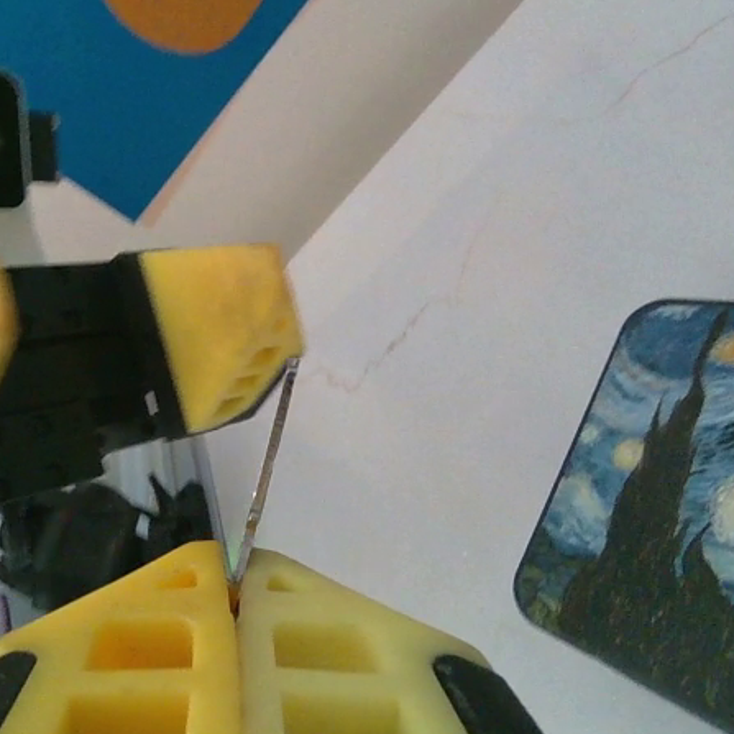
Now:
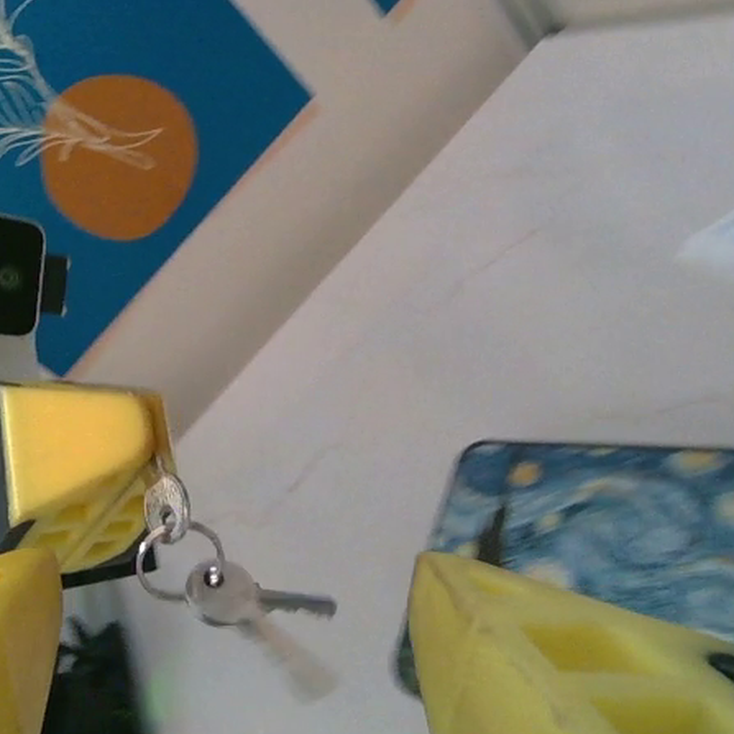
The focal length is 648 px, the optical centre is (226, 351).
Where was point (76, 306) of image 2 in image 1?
[143, 140]
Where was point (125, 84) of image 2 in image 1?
out of view
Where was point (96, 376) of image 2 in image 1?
[171, 219]
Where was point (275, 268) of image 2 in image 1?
[379, 81]
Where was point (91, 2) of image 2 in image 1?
out of view
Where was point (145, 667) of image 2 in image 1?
[226, 529]
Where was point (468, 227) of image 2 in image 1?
[651, 2]
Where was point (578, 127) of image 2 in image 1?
out of view
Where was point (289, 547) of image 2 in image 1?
[386, 415]
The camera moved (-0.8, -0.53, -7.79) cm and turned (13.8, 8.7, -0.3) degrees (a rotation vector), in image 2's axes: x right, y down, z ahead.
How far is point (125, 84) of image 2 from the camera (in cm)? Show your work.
Same point in image 1: out of view, so can't triangulate
Estimated depth ≈ 62.7 cm
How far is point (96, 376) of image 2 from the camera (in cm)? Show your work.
Same point in image 1: (171, 219)
Lens distortion: small
Corrected for the turn = (171, 219) rotated by (-13.8, -8.7, 0.3) degrees = (72, 375)
Disparity in x = 72 - 96 = -24 px
Pixels from centre = 72 - 226 = -154 px
Depth = (focal length × move right - pixels from centre × move ahead) / disparity = (648 × (-0.8) - (-154) × (-7.79)) / (-24) = (-518.4 - 1199.66) / (-24) = -1718.06 / (-24) = 71.6 cm
